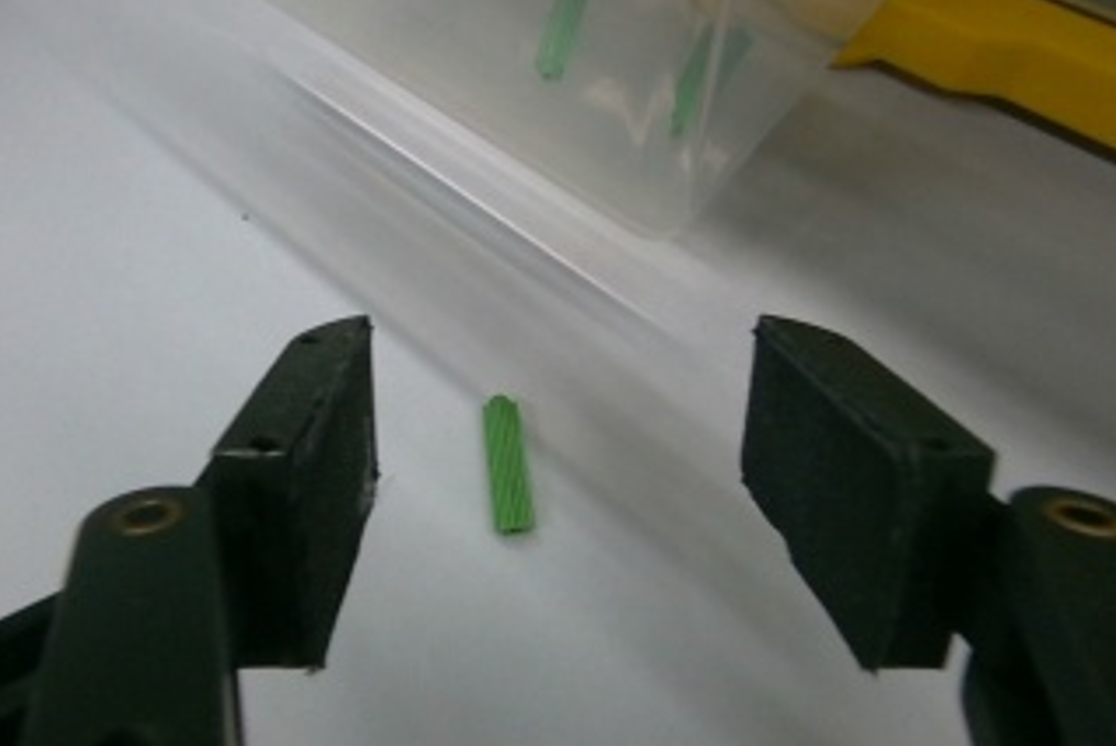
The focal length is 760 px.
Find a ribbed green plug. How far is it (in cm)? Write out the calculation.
Pixel: (505, 467)
Opposite edges: (500, 396), (515, 535)
Apparent size = sqrt((515 - 500)^2 + (535 - 396)^2) = 140 px
True size ≈ 2.6 cm
Distance from the camera = focal length * true size / apparent size = 760 * 2.6 / 140 = 14.1 cm
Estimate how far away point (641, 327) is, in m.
0.15
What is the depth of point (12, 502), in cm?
14.7
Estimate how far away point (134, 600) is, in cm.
5.5
